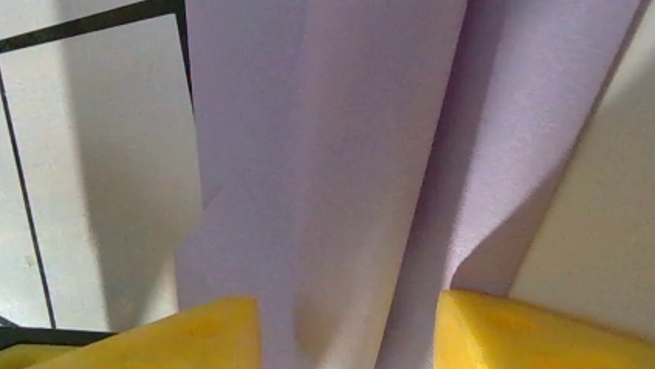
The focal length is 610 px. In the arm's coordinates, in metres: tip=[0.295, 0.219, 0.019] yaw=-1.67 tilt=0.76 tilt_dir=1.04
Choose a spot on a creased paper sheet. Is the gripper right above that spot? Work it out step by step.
Creased paper sheet: at (367, 109)
Going straight down, the gripper lands at: (361, 316)
Gap right in the image ~ 0.004 m
Gap up in the image ~ 0.034 m
Image right, in the arm's axes = (cos(yaw), sin(yaw)) = (cos(-1.67), sin(-1.67)) = (-0.099, -0.995)
Image up, in the arm's axes = (-sin(yaw), cos(yaw)) = (0.995, -0.099)
Move = gap right * image right + gap up * image up = 0.004 * (-0.099, -0.995) + 0.034 * (0.995, -0.099) = (0.033, -0.007) m
New position = tip + move = (0.295, 0.219) + (0.033, -0.007) = (0.328, 0.212) m
Length of the move = sqrt(0.033**2 + (-0.007)**2) = 0.034 m
Lined up (within 0.02 m)? 0.034 >= 0.02, so no
